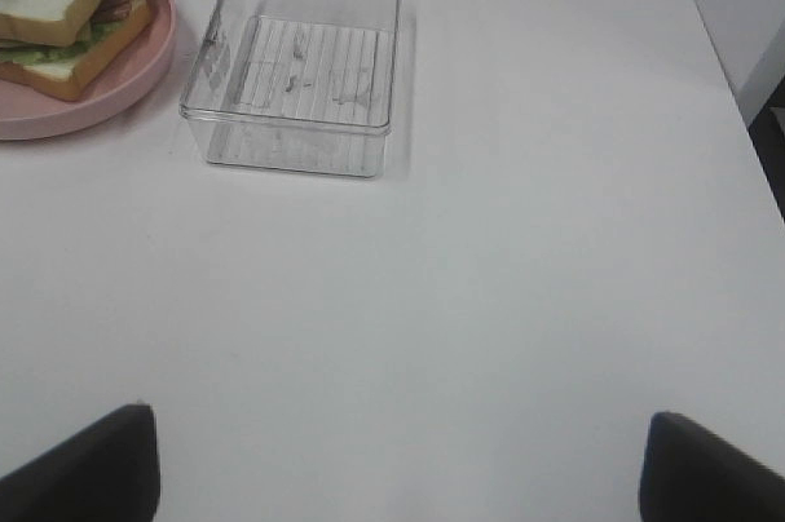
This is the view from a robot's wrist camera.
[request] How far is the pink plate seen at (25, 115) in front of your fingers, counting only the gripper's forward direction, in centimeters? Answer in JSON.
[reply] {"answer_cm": 35.9}
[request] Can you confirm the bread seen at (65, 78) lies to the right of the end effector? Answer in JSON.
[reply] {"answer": false}
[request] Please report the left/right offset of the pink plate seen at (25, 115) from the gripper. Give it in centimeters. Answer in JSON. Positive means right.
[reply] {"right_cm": -25.1}
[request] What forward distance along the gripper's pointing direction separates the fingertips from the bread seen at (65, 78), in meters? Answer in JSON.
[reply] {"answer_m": 0.365}
